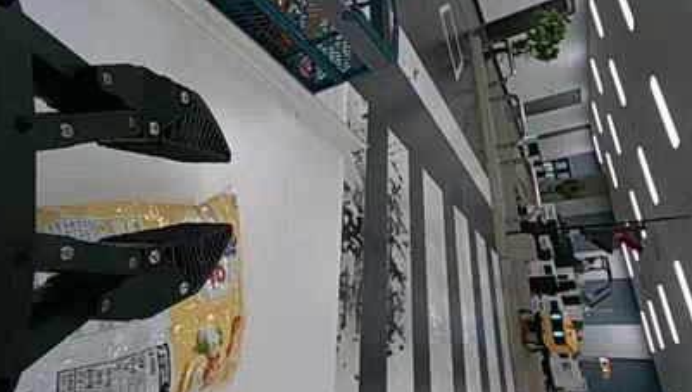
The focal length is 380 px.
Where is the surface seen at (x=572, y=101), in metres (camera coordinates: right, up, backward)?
(6.154, 2.590, -10.040)

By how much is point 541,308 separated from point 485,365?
426.9cm

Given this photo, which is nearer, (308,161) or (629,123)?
(308,161)

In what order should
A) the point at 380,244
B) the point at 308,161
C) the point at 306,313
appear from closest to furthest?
the point at 306,313, the point at 308,161, the point at 380,244

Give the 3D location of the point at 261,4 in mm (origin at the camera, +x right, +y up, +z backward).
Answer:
(-98, 223, -430)

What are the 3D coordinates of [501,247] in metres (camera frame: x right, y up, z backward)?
(2.495, -0.831, -6.000)

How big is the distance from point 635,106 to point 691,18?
2.896m

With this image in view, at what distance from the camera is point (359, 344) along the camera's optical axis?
2.006 metres

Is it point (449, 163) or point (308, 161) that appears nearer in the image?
point (308, 161)

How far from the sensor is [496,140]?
23.220ft

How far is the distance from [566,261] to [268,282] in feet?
32.677

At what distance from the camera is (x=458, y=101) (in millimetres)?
5355

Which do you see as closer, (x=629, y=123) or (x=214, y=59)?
(x=214, y=59)

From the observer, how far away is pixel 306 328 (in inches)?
19.95

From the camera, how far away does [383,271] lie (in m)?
2.397

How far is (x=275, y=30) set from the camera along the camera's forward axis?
48.1 centimetres

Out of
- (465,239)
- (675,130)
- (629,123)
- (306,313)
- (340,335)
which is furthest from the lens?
(629,123)

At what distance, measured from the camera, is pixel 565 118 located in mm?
10247

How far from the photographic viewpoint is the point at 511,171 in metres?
7.456

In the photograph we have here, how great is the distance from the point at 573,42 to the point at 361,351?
33.645 feet

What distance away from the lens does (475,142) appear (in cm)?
594.1

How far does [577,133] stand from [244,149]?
12.043 metres

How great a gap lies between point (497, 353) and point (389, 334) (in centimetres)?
314.6
